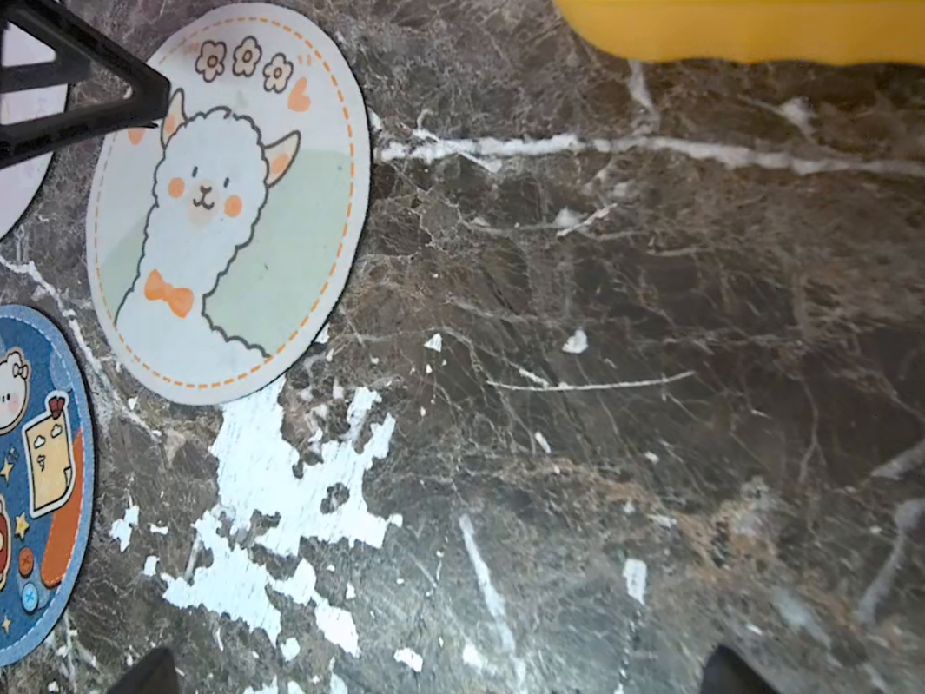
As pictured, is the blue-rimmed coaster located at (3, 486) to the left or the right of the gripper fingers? Left.
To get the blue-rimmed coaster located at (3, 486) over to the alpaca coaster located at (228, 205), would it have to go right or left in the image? Right.
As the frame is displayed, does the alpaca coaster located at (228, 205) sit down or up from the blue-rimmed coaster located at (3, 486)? Up.
